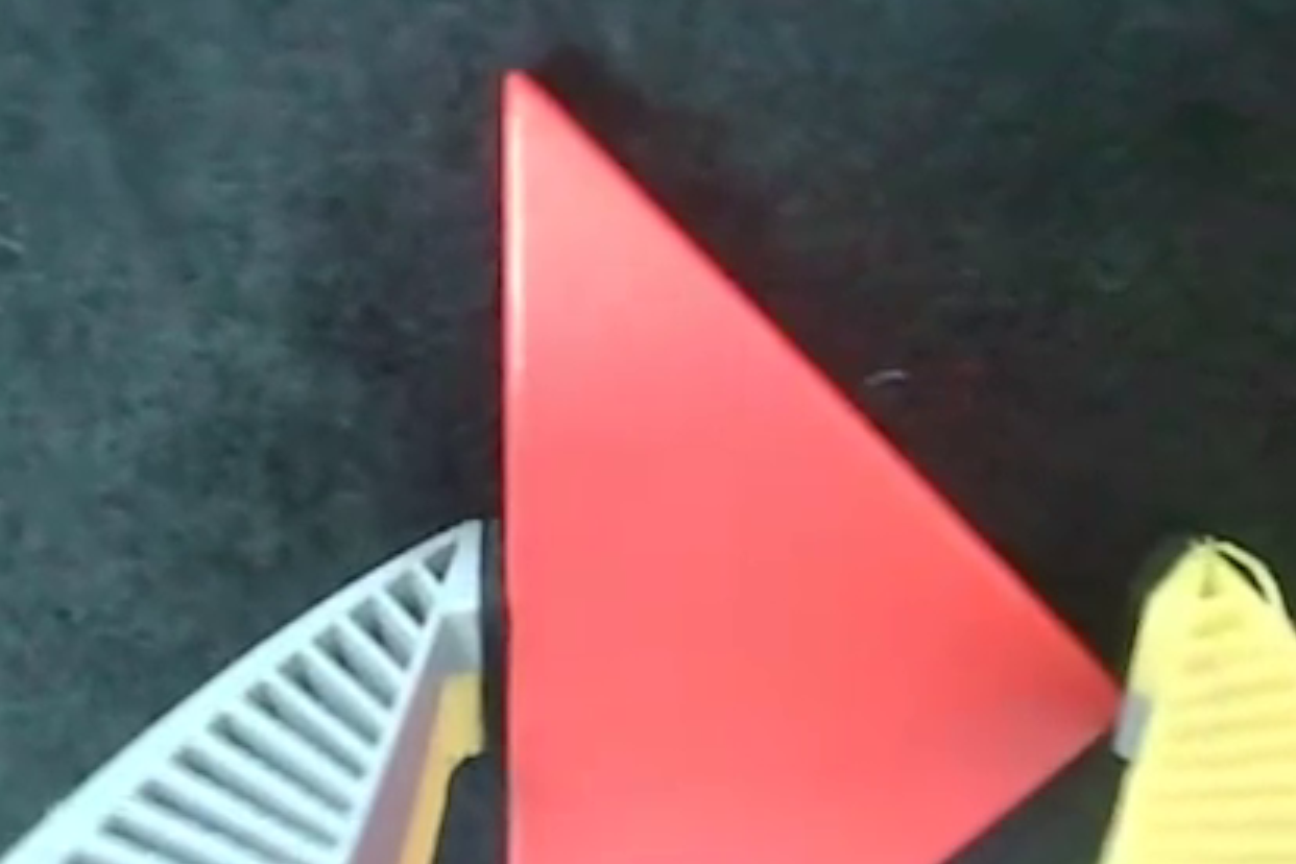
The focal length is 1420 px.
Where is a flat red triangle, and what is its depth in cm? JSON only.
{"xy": [665, 558], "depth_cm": 10.8}
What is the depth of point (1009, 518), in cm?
10.9
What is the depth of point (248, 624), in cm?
11.6
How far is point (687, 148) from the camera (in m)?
0.101
